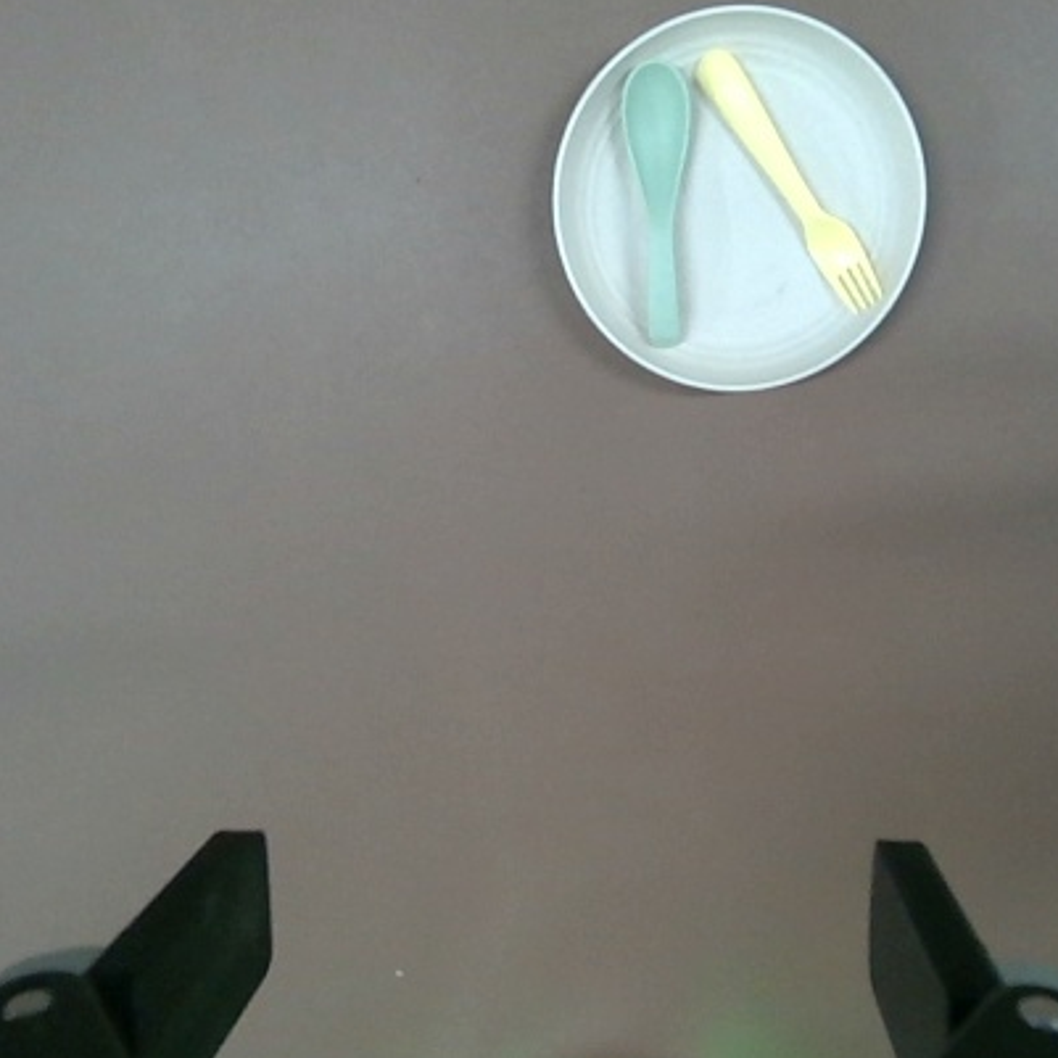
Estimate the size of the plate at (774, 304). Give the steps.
Physical size: about 20.3 cm
Edge pixels: (740, 6), (740, 391)
Apparent size = 391 - 6 = 385 px
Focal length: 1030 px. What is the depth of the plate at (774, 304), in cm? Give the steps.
Depth = focal length * physical size / apparent size = 1030 * 20.3 / 385 = 54.3 cm
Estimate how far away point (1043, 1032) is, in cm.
10.2
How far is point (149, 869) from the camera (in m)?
0.676
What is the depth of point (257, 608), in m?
0.631
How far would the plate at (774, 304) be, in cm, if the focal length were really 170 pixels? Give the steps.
Depth = focal length * physical size / apparent size = 170 * 20.3 / 385 = 9.0 cm
